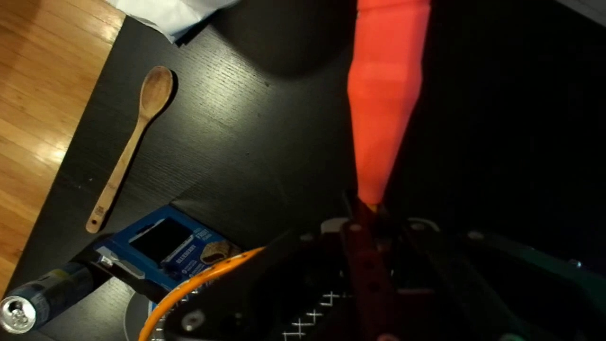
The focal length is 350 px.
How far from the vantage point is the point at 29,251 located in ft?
1.953

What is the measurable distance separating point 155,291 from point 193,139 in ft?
0.803

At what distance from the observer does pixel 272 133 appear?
55.6 centimetres

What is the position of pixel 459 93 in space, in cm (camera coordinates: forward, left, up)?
(53.7, -23.9, 12.3)

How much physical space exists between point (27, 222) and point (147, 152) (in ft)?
3.798

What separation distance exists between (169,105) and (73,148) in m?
0.176

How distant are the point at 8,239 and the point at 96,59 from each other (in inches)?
31.20

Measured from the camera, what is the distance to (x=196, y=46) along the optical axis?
54.6cm

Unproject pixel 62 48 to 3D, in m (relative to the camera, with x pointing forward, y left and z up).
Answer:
(1.270, 0.888, 0.456)

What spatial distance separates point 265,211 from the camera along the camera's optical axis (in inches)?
22.44

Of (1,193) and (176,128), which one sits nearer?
(176,128)

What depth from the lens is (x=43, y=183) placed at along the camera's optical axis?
1.328 m

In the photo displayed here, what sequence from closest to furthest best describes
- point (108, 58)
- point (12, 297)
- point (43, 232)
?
point (12, 297) → point (108, 58) → point (43, 232)

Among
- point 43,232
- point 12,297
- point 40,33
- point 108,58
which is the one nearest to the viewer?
point 12,297

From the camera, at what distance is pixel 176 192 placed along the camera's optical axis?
0.573m

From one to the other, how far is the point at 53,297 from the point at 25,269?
15.7 cm

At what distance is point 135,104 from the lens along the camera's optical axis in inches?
21.92

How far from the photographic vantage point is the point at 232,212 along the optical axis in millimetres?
572

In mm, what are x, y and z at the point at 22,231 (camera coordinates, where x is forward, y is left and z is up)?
(1355, 1101, -230)

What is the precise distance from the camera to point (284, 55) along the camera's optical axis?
1.785 feet

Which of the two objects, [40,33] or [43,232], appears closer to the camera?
[43,232]

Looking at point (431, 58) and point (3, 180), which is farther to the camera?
point (3, 180)

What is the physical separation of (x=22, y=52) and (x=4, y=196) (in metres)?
0.551
